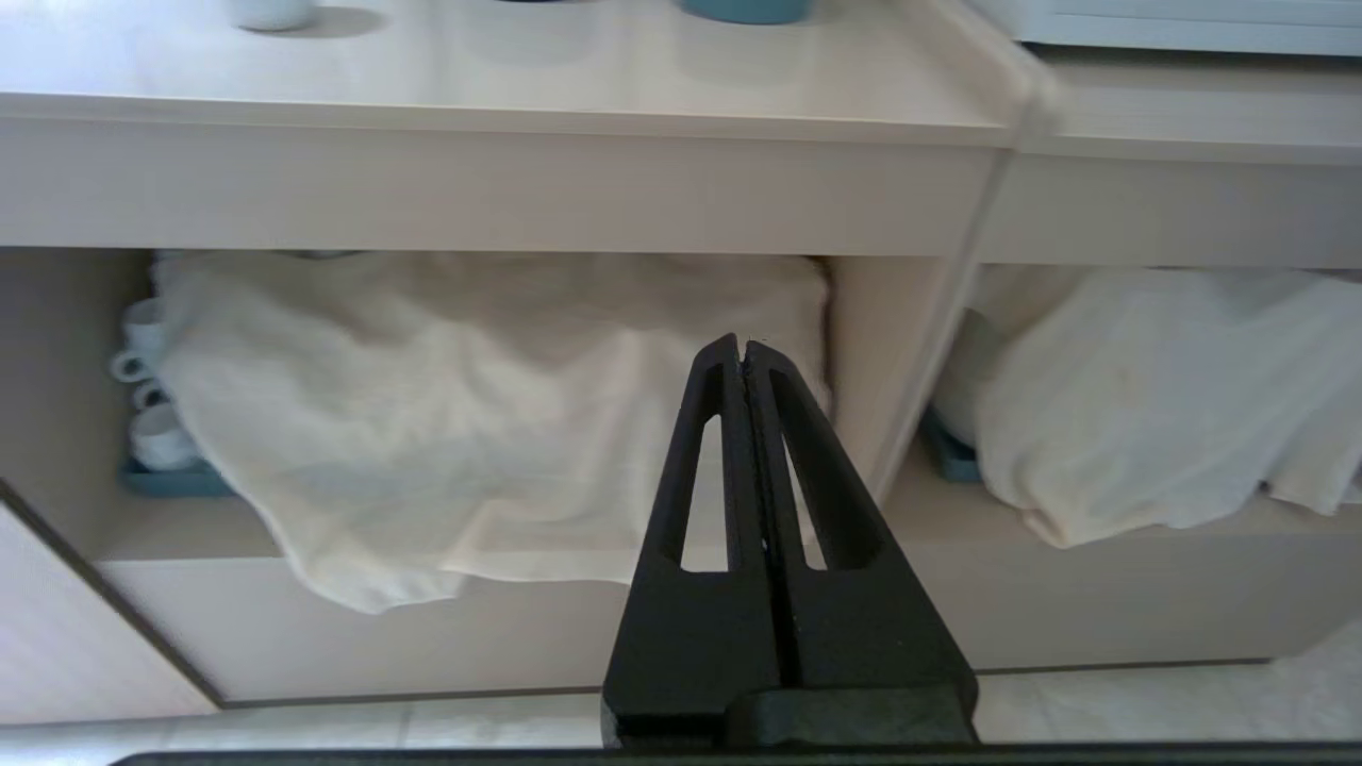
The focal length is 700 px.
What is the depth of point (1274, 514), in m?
0.88
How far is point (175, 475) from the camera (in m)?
0.77
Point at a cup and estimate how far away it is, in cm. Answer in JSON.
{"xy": [163, 443], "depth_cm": 75.3}
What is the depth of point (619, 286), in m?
0.74
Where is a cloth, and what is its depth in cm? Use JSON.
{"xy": [428, 395], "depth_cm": 71.9}
